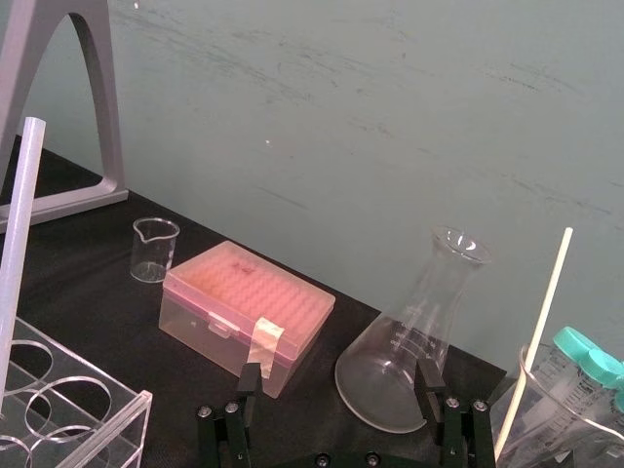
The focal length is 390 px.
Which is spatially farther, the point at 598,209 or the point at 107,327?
the point at 598,209

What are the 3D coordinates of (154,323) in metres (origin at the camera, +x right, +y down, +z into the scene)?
(-0.131, 0.068, 0.311)

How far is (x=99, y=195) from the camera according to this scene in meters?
0.427

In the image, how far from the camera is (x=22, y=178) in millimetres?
148

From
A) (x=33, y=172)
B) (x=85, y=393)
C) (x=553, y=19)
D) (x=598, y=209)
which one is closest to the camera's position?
(x=33, y=172)

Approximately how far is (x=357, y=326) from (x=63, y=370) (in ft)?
0.894

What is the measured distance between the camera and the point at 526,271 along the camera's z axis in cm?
61.2

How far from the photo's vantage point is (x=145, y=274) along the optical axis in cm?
34.6

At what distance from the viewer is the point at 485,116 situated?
1.846 ft

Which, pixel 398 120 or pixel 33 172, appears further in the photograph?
pixel 398 120

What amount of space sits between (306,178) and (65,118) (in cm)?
56.8

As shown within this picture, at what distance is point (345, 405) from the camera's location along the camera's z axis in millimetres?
300

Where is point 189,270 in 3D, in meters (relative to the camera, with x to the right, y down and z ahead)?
(-0.097, 0.023, 0.295)

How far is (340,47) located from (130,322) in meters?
0.507

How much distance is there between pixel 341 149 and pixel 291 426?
1.579ft

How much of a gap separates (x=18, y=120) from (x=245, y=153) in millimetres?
422

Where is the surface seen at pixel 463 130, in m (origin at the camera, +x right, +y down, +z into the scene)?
(0.223, -0.167, 0.578)

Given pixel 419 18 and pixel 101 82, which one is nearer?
pixel 101 82

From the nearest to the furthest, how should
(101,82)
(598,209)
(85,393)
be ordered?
(85,393), (101,82), (598,209)

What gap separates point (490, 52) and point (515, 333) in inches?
17.67

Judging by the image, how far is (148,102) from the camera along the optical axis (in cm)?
74.8

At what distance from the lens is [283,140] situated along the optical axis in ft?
2.235

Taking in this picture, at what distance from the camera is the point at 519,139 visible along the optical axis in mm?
557
